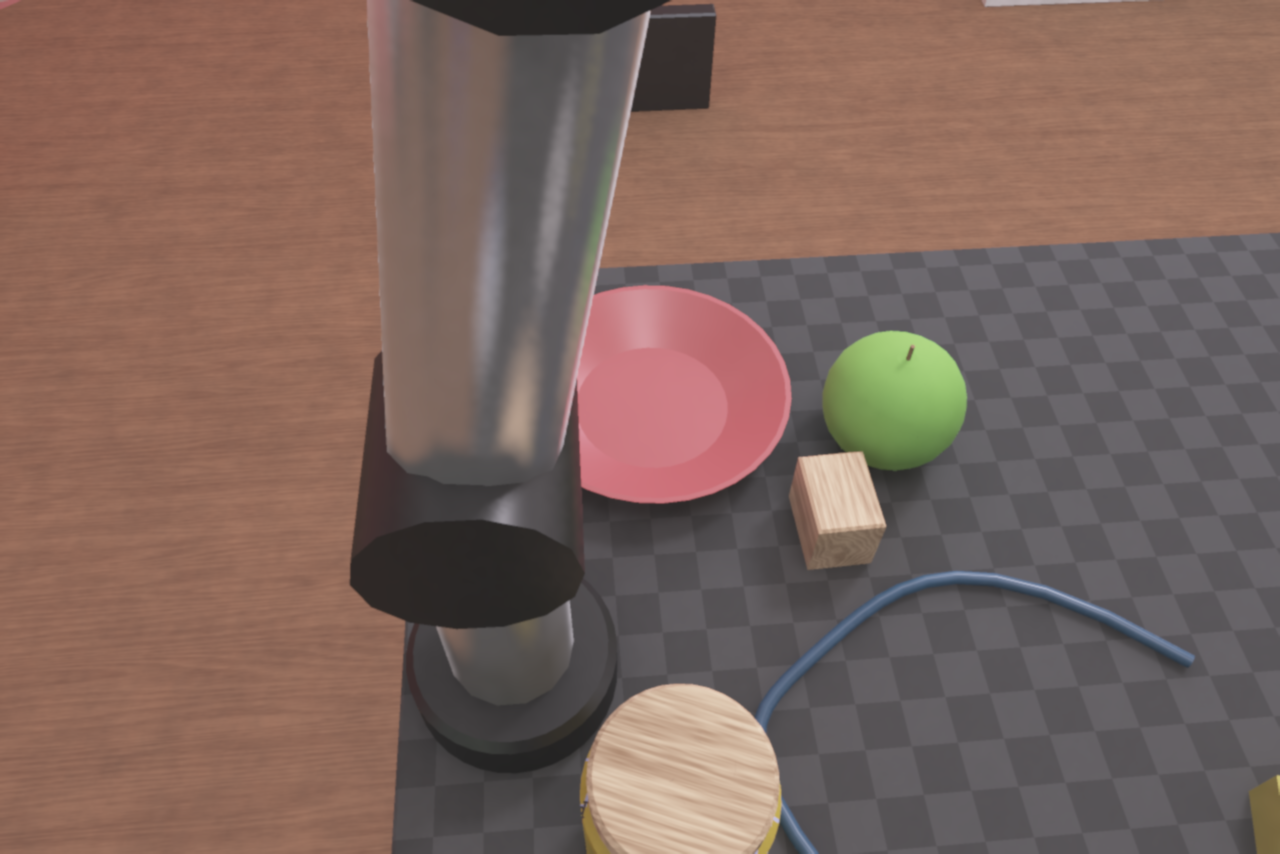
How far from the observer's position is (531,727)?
0.43 meters

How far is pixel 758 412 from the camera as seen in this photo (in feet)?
1.83

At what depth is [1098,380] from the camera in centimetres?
59.4

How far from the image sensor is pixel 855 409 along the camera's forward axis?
511 mm

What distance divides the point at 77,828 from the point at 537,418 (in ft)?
4.37

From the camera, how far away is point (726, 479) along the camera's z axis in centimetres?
52.2

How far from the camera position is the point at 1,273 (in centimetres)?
186.5

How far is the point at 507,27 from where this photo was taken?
161 millimetres

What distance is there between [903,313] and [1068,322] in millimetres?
104

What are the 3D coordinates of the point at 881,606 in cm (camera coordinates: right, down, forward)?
(12.3, 9.1, 49.8)

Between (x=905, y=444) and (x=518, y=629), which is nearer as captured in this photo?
(x=518, y=629)

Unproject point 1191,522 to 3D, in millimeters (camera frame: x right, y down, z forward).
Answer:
(301, 52, 535)

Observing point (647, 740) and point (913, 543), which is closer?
point (647, 740)

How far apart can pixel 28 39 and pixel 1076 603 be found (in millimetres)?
2666

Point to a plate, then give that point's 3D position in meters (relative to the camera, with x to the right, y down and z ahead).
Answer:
[675,395], at (0.021, -0.019, 0.578)

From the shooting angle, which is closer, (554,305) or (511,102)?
(511,102)

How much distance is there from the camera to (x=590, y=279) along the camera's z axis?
0.25 m

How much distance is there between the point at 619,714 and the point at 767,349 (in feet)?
0.92
